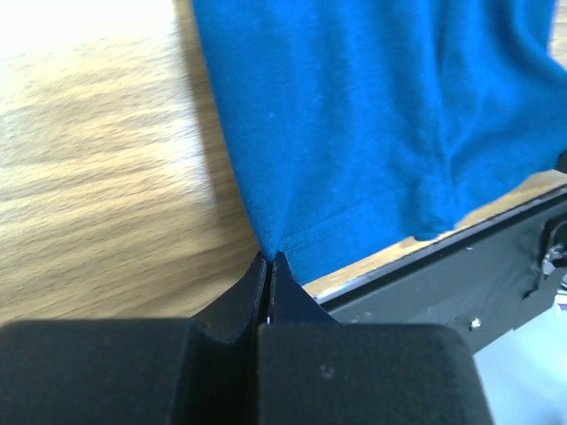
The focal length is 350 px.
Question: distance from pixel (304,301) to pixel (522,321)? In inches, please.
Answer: approx. 13.9 inches

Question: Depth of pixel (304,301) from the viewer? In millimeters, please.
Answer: approx. 90 millimeters

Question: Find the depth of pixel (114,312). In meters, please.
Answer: approx. 0.139 meters

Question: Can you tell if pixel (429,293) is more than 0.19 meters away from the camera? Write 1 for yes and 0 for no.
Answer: 1

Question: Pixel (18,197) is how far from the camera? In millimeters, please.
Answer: approx. 110 millimeters

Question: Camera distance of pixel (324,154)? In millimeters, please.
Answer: approx. 145 millimeters

